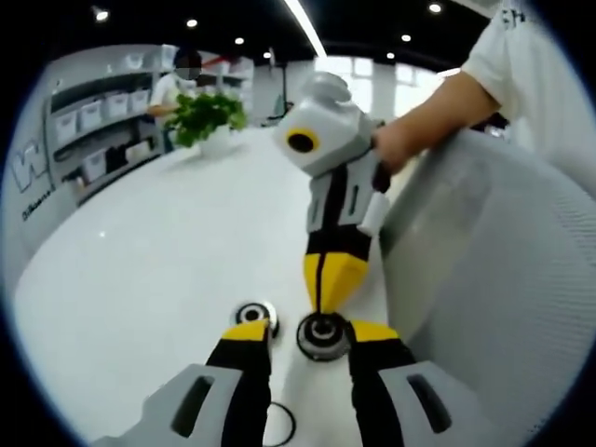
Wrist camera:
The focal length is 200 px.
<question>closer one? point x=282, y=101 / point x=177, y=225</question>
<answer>Point x=177, y=225</answer>
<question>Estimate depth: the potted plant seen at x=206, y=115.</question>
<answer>About 23.5 inches</answer>
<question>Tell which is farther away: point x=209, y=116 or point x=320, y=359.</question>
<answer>Point x=209, y=116</answer>
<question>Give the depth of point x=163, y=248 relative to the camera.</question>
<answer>About 10.1 inches</answer>
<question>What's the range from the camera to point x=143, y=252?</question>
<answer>About 9.6 inches</answer>
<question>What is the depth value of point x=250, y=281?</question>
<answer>About 8.3 inches</answer>
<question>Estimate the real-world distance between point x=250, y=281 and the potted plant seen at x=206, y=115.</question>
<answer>About 27.4 inches</answer>
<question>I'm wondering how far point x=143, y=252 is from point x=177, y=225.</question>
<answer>About 3.3 inches</answer>
